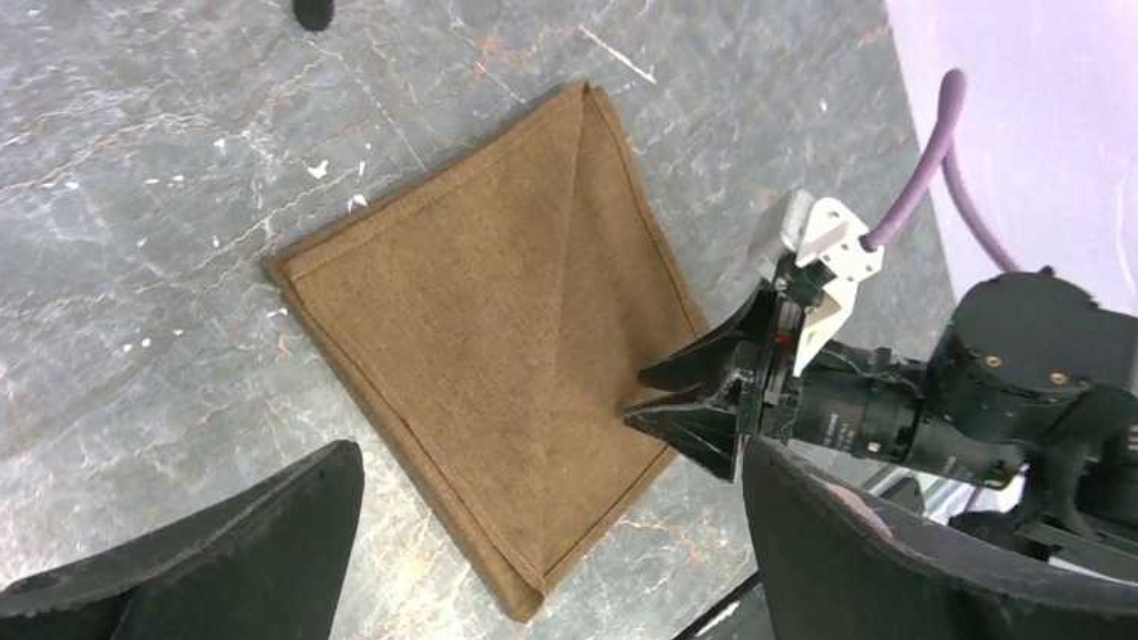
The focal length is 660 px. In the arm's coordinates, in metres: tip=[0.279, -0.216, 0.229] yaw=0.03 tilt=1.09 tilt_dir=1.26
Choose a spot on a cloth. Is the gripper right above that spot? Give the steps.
Cloth: at (490, 294)
Where the gripper would land: (320, 447)
Gap right in the picture ≈ 0.093 m
Gap up in the picture ≈ 0.087 m
Picture right, in the arm's axes = (cos(yaw), sin(yaw)) = (cos(0.03), sin(0.03)) = (1.000, 0.030)
Picture up, in the arm's axes = (-sin(yaw), cos(yaw)) = (-0.030, 1.000)
Move = gap right × picture right + gap up × picture up = 0.093 × (1.000, 0.030) + 0.087 × (-0.030, 1.000) = (0.090, 0.090) m
New position = tip + move = (0.279, -0.216) + (0.090, 0.090) = (0.369, -0.126) m
Distance to move = √(0.090² + 0.090²) = 0.127 m
Lined up (within 0.02 m)? 0.127 ≥ 0.02, so no
